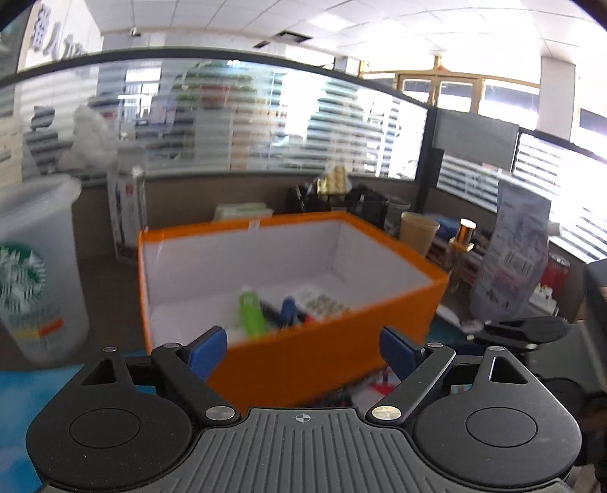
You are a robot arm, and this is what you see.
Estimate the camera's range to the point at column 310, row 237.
0.401 metres

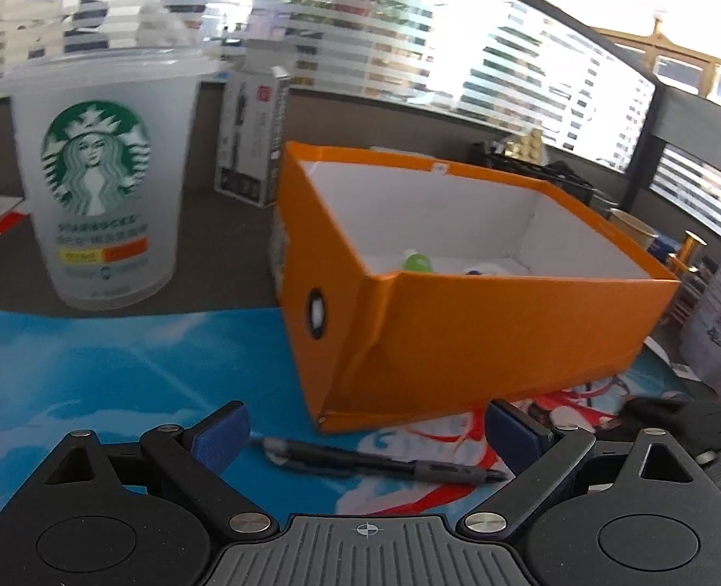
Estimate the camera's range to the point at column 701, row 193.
0.503 metres

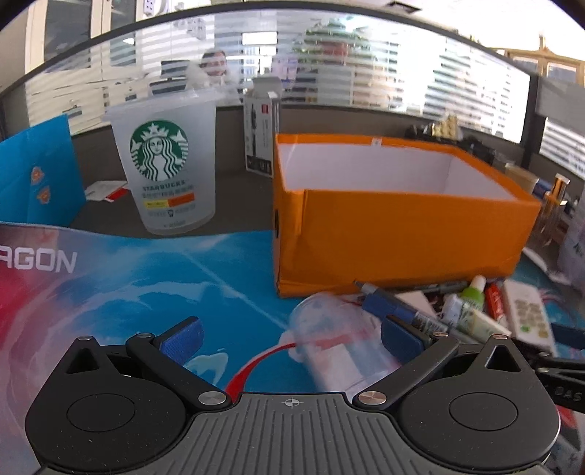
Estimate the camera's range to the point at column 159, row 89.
0.425 metres

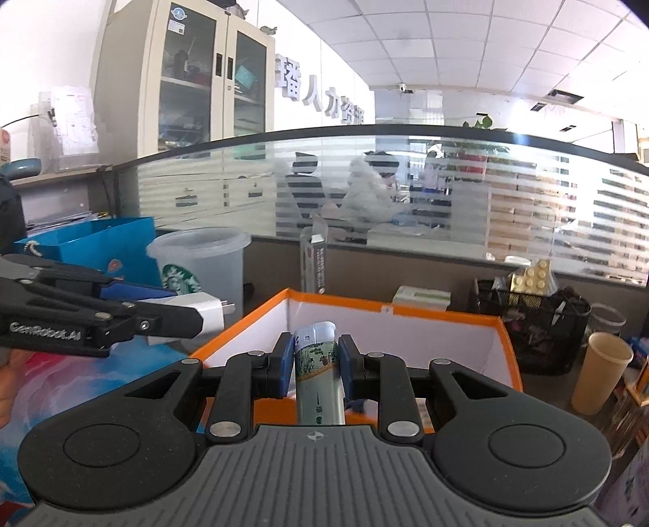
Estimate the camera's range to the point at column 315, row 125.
2.811 metres

